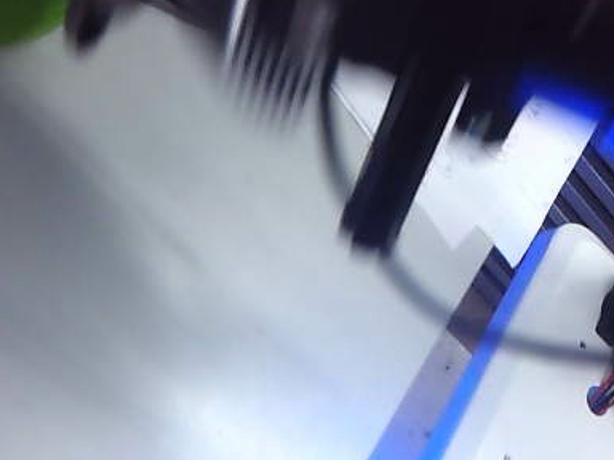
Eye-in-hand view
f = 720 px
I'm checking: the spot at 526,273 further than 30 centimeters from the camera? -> Yep
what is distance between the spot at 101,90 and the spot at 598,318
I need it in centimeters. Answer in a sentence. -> The Euclidean distance from the spot at 101,90 to the spot at 598,318 measures 36.1 centimeters.
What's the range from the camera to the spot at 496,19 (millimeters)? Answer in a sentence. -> The distance between the lens and the spot at 496,19 is 171 millimeters.
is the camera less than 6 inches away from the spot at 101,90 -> Nope
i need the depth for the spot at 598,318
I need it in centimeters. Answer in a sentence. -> The camera sees the spot at 598,318 at a depth of 50.5 centimeters.
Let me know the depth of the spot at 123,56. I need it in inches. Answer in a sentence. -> The spot at 123,56 sits 14.8 inches from the camera.
